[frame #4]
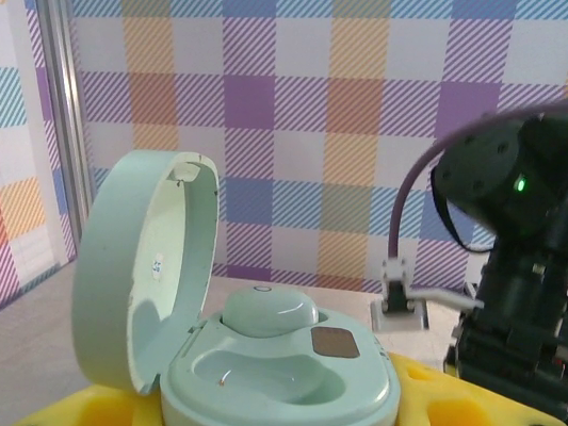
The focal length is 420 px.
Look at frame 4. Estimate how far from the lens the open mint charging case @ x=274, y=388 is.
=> 6.5 centimeters.
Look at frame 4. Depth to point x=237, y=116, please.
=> 72.9 centimeters.
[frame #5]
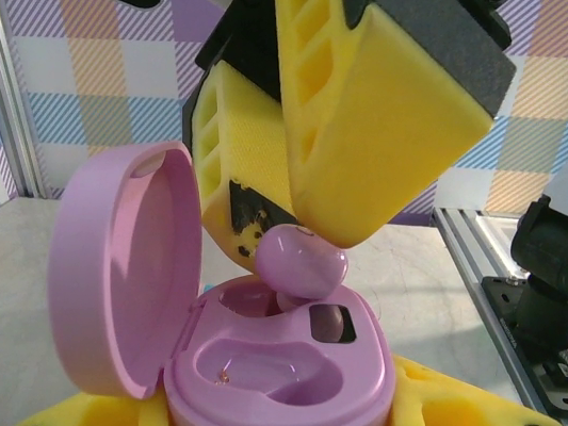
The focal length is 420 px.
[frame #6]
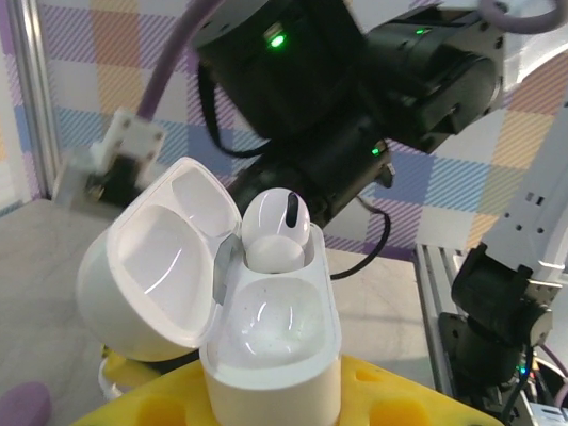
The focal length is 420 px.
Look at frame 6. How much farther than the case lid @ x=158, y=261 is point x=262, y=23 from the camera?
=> 11.2 centimeters.
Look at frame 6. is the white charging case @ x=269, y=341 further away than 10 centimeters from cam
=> No.
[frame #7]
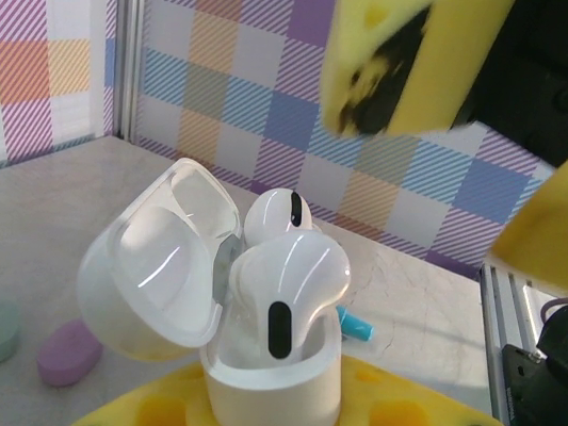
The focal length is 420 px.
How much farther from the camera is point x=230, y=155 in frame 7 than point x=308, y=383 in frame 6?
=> 76.5 centimeters.
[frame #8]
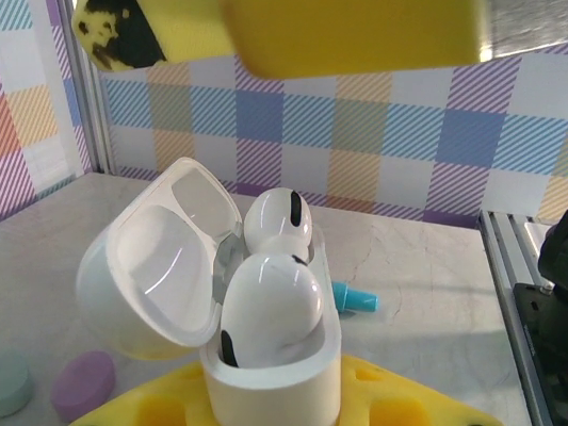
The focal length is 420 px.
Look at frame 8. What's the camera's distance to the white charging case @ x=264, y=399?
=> 5.3 centimeters.
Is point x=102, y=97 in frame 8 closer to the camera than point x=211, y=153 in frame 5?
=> No.
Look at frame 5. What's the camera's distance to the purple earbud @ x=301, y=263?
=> 8.2 centimeters.
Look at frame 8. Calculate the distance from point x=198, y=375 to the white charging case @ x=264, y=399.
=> 2.6 centimeters.
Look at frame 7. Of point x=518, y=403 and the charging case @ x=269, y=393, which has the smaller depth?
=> The charging case @ x=269, y=393.
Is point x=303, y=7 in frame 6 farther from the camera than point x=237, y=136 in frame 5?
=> Yes.
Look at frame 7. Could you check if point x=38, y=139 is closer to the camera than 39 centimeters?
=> No.
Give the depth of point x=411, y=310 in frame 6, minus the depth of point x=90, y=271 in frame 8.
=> 52.1 centimeters.
